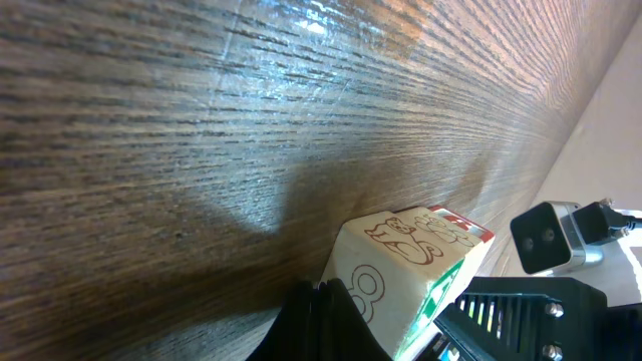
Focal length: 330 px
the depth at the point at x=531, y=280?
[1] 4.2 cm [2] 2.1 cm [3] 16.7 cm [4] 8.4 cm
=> 3
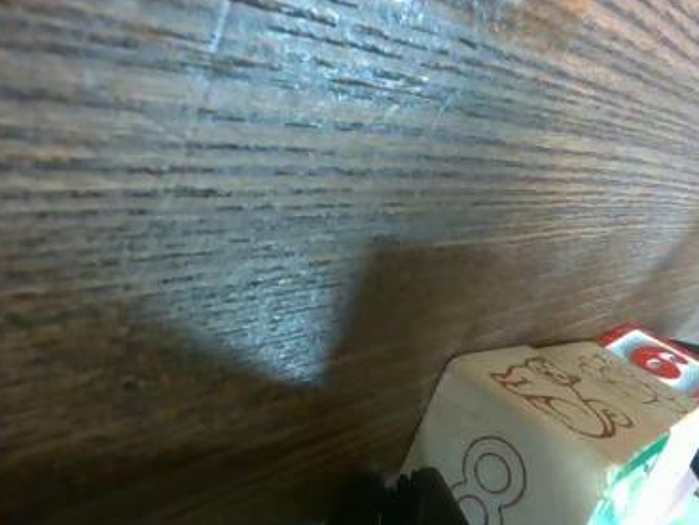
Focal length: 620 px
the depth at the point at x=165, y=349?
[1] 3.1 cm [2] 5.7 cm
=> 2
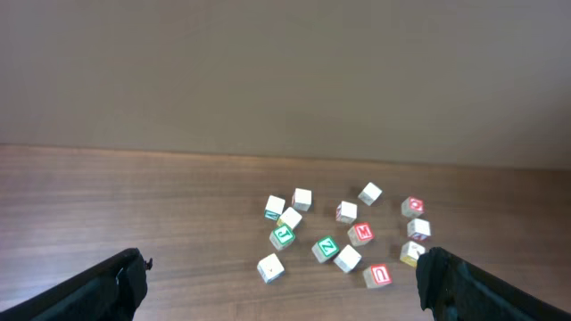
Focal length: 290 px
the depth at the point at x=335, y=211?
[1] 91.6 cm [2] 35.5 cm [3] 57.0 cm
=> 3
